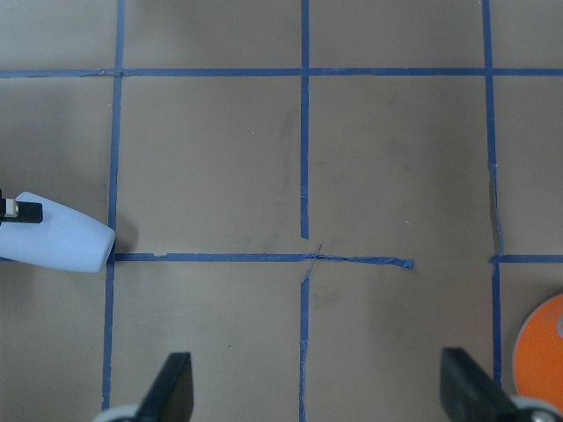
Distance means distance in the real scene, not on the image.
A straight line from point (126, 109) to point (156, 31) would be 11 centimetres long.
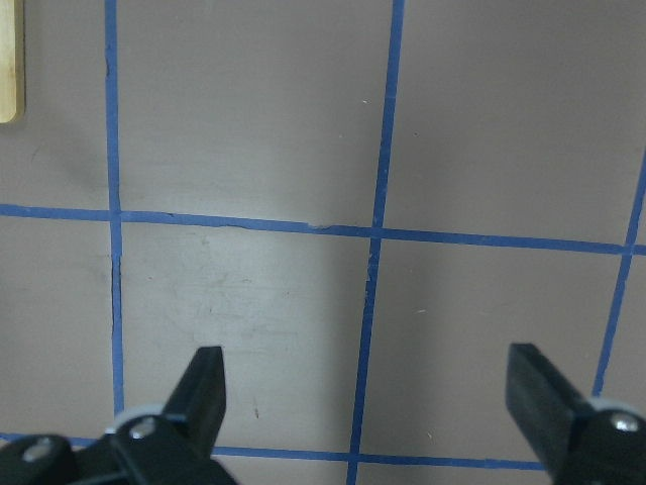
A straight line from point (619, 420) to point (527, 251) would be 37 centimetres long.
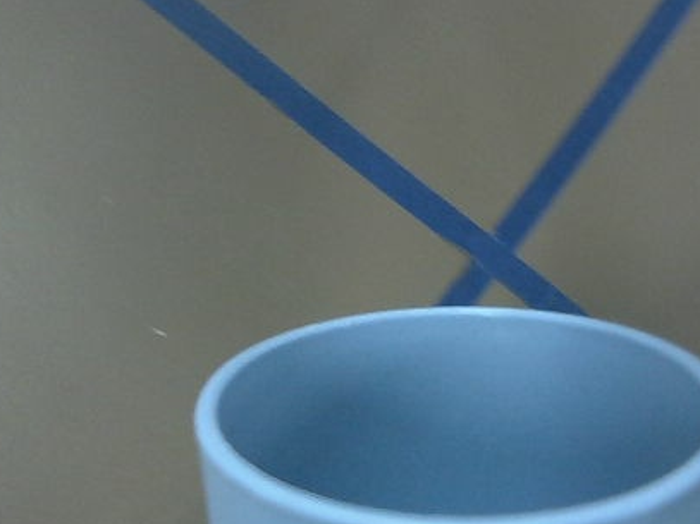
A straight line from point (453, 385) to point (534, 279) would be 12 centimetres long.
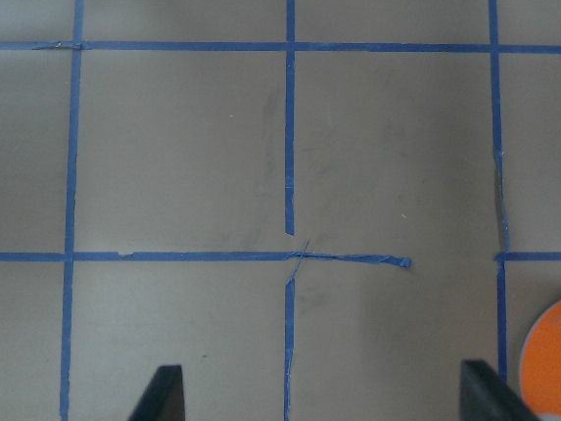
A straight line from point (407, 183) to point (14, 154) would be 44 centimetres long.
